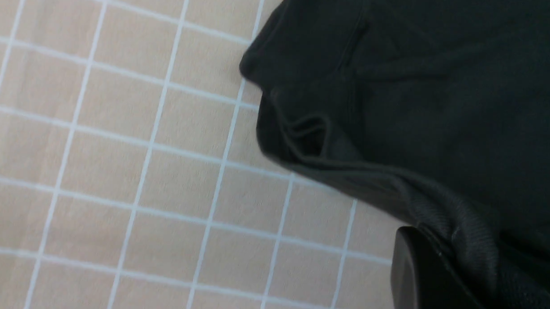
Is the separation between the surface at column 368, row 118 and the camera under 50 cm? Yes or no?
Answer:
Yes.
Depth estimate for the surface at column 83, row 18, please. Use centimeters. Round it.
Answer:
26 cm.
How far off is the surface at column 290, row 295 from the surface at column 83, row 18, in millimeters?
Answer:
226 mm.
